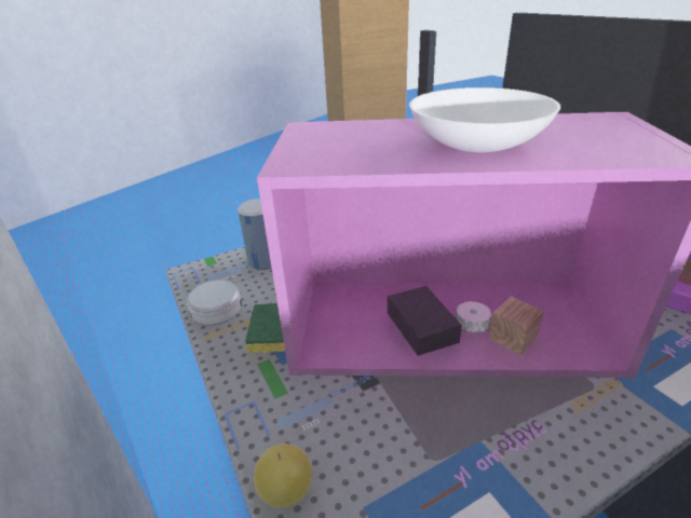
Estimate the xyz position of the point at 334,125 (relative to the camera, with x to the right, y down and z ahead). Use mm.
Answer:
(-16, -184, 611)

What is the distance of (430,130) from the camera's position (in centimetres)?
48.2

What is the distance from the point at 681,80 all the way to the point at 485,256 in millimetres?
445

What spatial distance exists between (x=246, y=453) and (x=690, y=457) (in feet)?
3.11

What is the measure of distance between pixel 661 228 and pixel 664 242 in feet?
0.06

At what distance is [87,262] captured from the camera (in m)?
2.40

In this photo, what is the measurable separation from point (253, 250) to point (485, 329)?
0.43 metres

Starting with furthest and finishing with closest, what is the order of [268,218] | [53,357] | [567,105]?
[567,105], [53,357], [268,218]

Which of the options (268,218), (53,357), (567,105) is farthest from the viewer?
(567,105)

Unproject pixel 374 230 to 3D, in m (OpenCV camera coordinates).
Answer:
(0.046, -0.046, 0.718)

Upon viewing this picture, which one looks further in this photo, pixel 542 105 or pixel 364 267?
pixel 364 267

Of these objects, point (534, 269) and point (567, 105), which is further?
point (567, 105)

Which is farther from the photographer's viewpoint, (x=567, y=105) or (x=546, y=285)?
(x=567, y=105)

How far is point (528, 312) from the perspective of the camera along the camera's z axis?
0.62 meters

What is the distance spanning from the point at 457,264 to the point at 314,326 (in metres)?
0.26

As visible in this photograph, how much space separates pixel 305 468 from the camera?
1.491 feet

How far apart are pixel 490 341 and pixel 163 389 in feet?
4.48

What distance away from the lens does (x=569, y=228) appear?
698 mm

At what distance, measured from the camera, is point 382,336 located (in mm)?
661

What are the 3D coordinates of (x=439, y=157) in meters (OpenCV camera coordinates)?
(0.104, -0.113, 0.490)

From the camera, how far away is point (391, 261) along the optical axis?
2.458 feet

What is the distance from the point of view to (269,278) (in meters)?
0.82

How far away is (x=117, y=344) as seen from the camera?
183.7 cm
